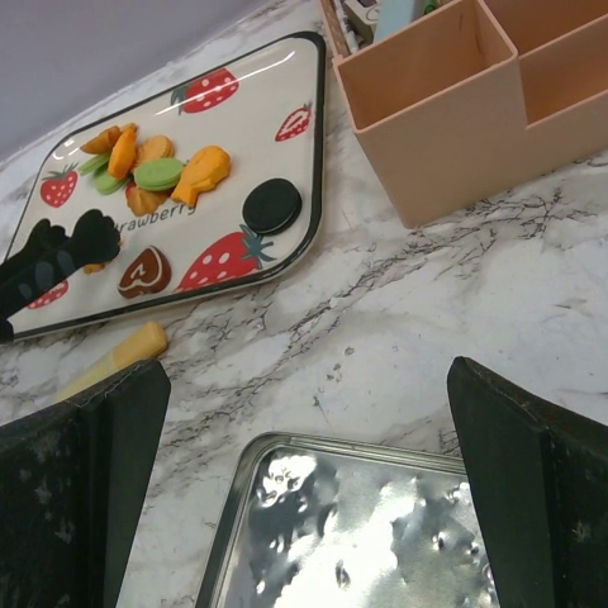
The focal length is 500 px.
the black round cookie at x=271, y=209 width estimate (cm): 4.4
the brown heart cookie at x=147, y=275–the black round cookie at x=271, y=209 distance (cm): 11.5
depth reading for the black round cookie at x=271, y=209 (cm): 36.2
lens-to-brown heart cookie at x=147, y=275 distance (cm): 39.2
camera range to the silver tin (cm): 25.3
